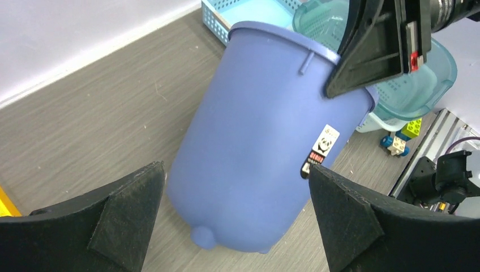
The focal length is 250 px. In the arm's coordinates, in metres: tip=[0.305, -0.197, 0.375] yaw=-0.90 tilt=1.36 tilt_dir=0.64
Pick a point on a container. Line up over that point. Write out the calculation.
Container: at (239, 192)
Going straight down, the gripper lands at: (213, 216)
Offset right in the picture ≈ 0.027 m
Offset up in the picture ≈ 0.024 m
Picture right, in the arm's axes = (cos(yaw), sin(yaw)) = (cos(-0.90), sin(-0.90)) = (0.622, -0.783)
Picture up, in the arm's axes = (-sin(yaw), cos(yaw)) = (0.783, 0.622)
Move = offset right × picture right + offset up × picture up = 0.027 × (0.622, -0.783) + 0.024 × (0.783, 0.622) = (0.036, -0.006) m
Goal = tip + move = (0.305, -0.197) + (0.036, -0.006) = (0.341, -0.203) m
Distance to move = √(0.036² + (-0.006)²) = 0.036 m
Lined up to begin with (within 0.02 m)? 0.036 ≥ 0.02, so no
